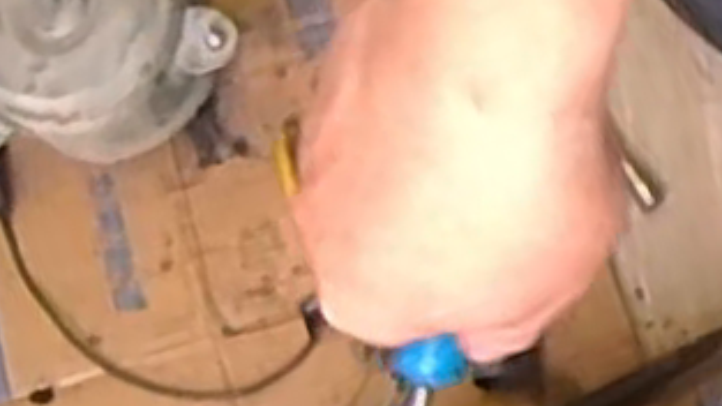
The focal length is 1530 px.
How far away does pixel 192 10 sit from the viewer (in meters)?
0.643

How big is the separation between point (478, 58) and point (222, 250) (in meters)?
0.375

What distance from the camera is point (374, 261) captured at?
35.5cm

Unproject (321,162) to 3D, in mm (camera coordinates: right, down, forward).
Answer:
(-9, -10, 371)

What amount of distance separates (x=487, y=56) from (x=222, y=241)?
37.8 cm

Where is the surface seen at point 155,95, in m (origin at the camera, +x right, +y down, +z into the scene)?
(-0.087, -0.046, 0.657)

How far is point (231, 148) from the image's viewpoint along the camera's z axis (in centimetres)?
69.9

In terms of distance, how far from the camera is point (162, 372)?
0.656 metres

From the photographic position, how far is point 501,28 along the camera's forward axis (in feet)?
1.014

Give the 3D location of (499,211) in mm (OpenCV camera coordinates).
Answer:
(30, 2, 333)

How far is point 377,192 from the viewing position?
0.349 m

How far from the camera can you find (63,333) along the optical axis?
666 millimetres

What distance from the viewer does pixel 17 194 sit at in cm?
69.5

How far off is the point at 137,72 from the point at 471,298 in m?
0.319

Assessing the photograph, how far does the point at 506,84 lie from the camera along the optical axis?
315mm

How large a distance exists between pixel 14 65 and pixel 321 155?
309 mm

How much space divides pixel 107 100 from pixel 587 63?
0.367 m
